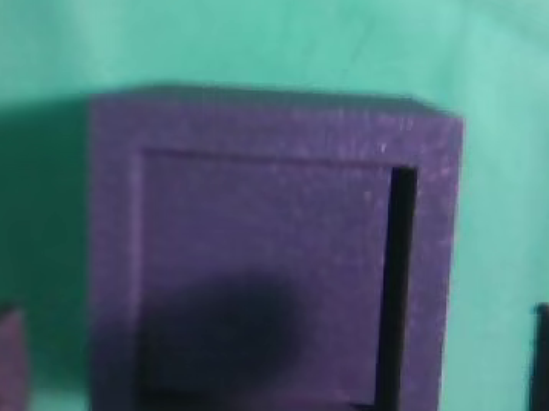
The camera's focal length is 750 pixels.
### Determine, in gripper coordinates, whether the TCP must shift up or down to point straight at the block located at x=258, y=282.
Shift down.

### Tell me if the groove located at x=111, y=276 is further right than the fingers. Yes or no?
No.

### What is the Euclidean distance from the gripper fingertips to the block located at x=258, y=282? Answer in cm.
Approximately 5.7 centimeters.

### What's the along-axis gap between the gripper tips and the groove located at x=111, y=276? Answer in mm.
49 millimeters in the pointing direction.

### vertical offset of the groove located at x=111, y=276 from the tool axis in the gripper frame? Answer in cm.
Move 2.9 centimeters down.

